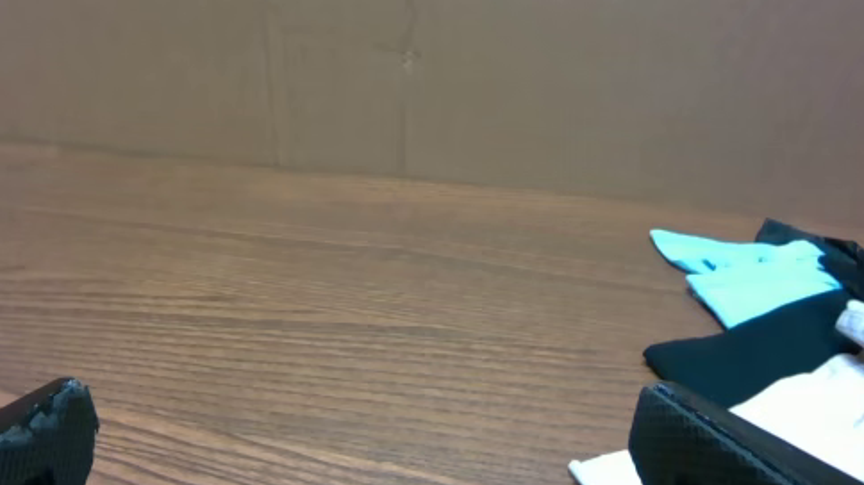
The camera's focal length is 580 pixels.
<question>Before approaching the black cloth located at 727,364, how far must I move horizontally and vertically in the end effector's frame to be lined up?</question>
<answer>Move 225 mm right and 170 mm down.</answer>
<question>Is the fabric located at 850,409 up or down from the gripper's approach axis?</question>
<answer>The gripper should go down.</answer>
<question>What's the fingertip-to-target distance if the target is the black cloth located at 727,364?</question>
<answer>Distance is 352 mm.</answer>
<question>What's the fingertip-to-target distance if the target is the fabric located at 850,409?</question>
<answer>Distance is 349 mm.</answer>
